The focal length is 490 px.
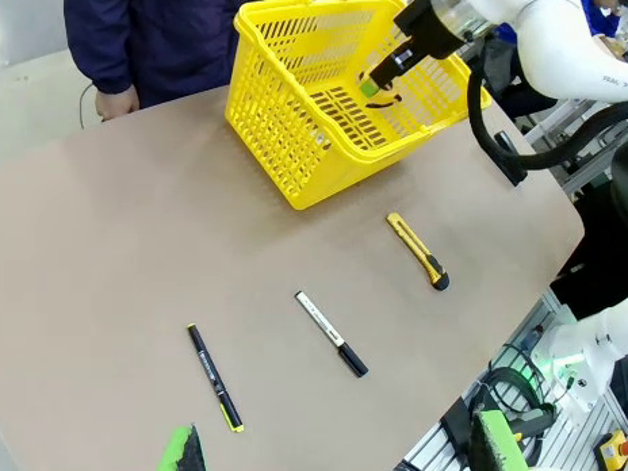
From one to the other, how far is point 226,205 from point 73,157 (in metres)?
0.214

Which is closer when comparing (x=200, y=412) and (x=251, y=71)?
(x=200, y=412)

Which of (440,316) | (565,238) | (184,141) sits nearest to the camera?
(184,141)

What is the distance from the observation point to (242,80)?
0.616 meters

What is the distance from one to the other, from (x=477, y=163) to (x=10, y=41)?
184.6 cm

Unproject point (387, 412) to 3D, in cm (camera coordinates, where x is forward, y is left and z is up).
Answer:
(61.0, -9.8, -23.0)

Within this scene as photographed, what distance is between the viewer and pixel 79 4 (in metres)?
0.652

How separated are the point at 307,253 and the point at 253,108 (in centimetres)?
20.9

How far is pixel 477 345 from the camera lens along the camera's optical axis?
736 millimetres

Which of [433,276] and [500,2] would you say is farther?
[433,276]

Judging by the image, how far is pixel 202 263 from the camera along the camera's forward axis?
0.593 metres

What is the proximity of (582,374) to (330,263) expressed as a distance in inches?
27.12

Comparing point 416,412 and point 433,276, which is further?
point 433,276

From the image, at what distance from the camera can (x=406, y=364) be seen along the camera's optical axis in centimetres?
65.8

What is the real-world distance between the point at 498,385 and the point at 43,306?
32.78 inches

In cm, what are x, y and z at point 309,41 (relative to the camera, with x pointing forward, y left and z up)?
(70.7, 0.6, 29.5)

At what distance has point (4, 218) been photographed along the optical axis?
0.501 meters

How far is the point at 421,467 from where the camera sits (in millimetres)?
753

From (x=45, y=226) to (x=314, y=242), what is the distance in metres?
0.358

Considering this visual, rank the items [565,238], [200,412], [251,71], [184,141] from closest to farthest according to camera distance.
[200,412], [251,71], [184,141], [565,238]

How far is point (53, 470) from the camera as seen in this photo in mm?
407

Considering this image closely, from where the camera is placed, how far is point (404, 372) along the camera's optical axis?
0.650 meters

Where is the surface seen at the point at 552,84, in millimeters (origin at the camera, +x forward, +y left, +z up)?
(501, -273, 177)
